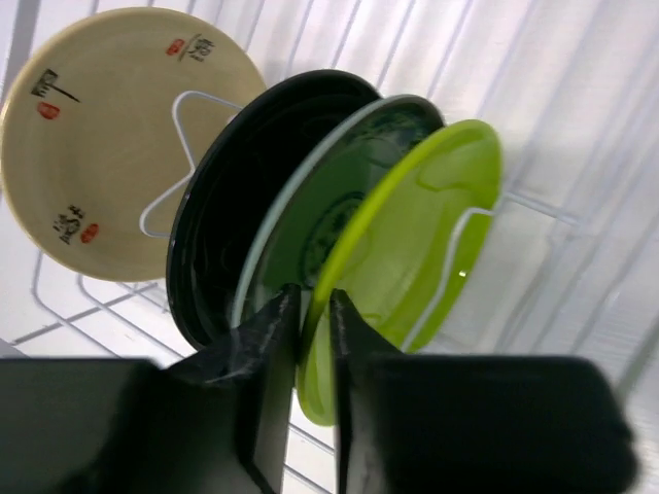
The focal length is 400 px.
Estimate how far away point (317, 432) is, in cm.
28.7
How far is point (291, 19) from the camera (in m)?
0.265
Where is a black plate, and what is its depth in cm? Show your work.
Position in the image: (254, 154)
Edges: (171, 311), (328, 70)
Size in the image = √((328 − 171)² + (311 − 70)²) = 288 px
Physical size ≈ 11.0 cm
Distance = focal length × physical size / size in the image = 400 × 11.0 / 288 = 15.3 cm
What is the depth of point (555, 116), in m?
0.220
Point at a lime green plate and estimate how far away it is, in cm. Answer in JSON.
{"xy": [385, 259], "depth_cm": 17.5}
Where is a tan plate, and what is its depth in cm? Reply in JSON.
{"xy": [90, 146], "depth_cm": 19.7}
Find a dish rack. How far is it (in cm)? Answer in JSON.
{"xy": [561, 74], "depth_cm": 21.8}
